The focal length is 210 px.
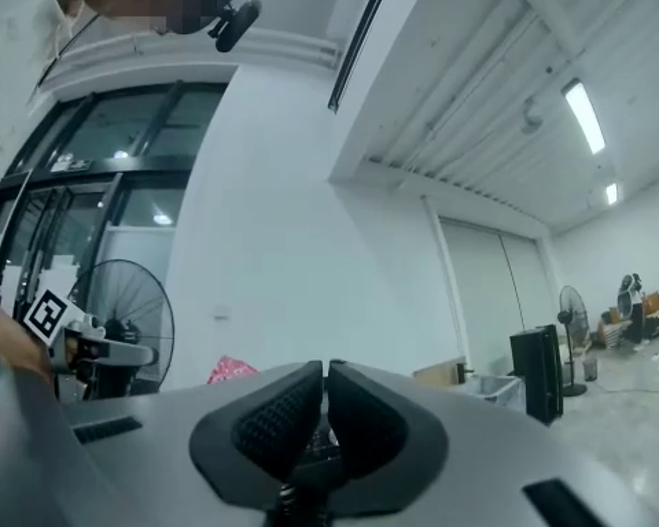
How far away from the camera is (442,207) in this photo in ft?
8.048

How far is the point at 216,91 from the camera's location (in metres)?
2.537

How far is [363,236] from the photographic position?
5.863 ft

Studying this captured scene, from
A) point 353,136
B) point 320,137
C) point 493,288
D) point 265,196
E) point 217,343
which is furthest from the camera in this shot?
point 493,288

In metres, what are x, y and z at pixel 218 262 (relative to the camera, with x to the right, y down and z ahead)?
(-0.765, -0.002, 1.347)

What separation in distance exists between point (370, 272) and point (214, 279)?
45.99 inches

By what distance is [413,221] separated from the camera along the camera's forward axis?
206.8 centimetres

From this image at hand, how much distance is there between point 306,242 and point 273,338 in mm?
743

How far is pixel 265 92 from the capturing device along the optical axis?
6.980ft

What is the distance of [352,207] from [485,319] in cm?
222.6

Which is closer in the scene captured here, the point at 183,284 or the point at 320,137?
the point at 183,284

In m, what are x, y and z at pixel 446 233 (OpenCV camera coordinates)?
(1.558, -0.386, 2.541)

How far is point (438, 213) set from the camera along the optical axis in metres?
2.516

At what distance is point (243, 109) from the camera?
191.8cm

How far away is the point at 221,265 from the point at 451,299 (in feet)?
6.701

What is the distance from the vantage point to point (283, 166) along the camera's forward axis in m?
1.787

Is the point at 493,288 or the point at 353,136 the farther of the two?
the point at 493,288

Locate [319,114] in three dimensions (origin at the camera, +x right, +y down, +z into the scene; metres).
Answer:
(-0.127, -1.833, 2.233)

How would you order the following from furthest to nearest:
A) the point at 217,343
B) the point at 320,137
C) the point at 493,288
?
the point at 493,288 → the point at 320,137 → the point at 217,343

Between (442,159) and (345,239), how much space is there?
4.863ft

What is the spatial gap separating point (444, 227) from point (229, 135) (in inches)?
108.62

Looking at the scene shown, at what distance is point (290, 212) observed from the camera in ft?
5.396

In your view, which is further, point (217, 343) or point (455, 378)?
point (455, 378)
